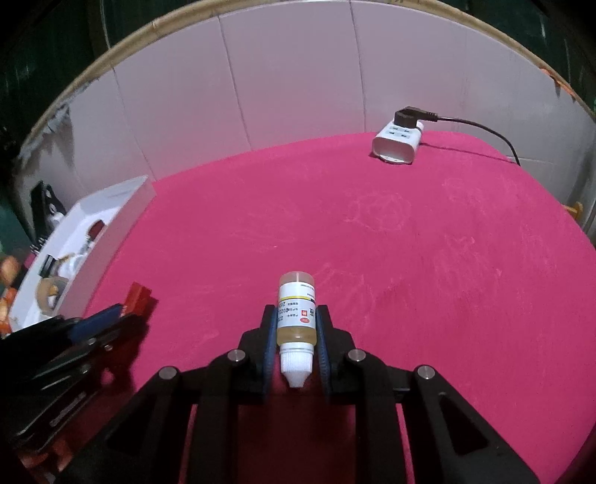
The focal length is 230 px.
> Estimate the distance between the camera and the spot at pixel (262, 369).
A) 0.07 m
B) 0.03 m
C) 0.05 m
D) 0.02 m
A)
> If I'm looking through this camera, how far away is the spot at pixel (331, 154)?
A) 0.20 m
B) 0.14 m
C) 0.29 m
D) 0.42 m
C)
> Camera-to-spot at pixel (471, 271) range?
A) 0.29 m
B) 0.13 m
B)
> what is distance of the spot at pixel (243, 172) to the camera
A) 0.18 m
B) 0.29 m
B)
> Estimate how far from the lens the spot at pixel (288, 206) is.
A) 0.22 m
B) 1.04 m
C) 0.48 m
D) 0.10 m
A)
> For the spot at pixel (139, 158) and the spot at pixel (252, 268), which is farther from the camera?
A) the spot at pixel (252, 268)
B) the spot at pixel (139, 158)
B)
